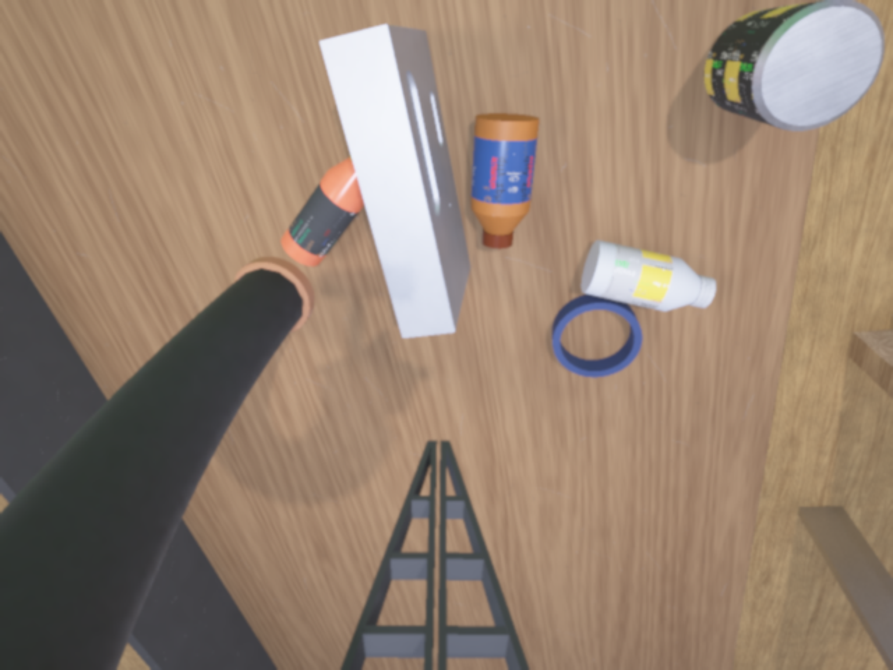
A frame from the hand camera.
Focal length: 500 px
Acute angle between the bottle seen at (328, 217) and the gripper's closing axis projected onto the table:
51 deg
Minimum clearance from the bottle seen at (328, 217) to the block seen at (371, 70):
14 mm
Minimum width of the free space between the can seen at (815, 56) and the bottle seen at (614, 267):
126 mm
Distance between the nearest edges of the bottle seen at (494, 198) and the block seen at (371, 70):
15 mm
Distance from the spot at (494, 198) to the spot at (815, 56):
232 mm
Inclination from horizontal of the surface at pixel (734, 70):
90 deg
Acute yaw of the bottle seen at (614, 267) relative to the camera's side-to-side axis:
11 deg
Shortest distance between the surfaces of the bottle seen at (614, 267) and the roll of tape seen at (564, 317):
8 mm
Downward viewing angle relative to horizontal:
59 deg
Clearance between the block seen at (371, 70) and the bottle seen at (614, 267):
114 mm
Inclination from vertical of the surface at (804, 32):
90 deg
